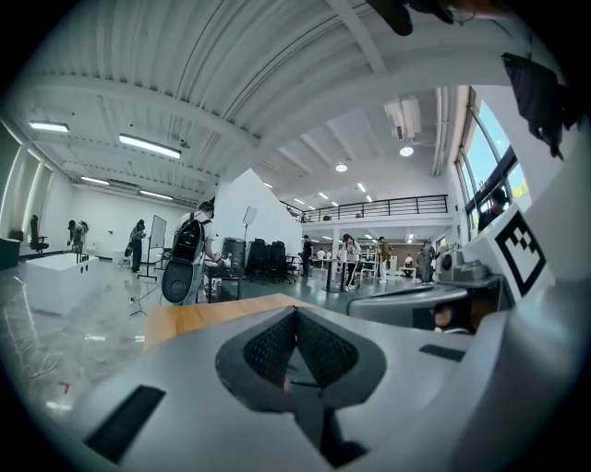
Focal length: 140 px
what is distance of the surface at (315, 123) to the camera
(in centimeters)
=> About 136.6 cm.
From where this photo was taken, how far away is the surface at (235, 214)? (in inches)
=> About 143.3 in.
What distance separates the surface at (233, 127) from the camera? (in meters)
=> About 1.654 m.
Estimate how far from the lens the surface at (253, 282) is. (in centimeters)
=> About 345.9 cm.
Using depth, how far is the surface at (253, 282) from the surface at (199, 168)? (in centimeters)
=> About 321.8 cm.
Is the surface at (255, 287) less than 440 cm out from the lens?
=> Yep.
